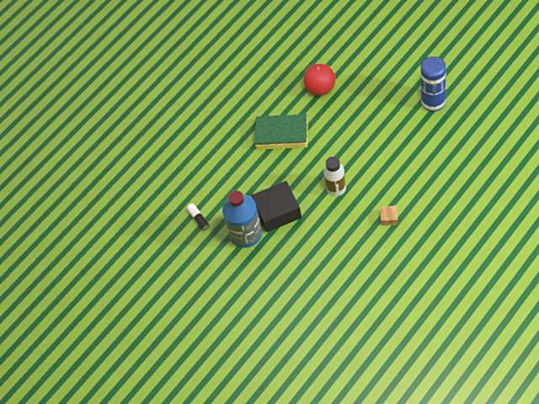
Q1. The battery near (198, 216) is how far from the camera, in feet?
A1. 8.2 feet

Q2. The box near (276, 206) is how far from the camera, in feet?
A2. 8.0 feet

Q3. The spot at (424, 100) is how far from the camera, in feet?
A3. 8.4 feet

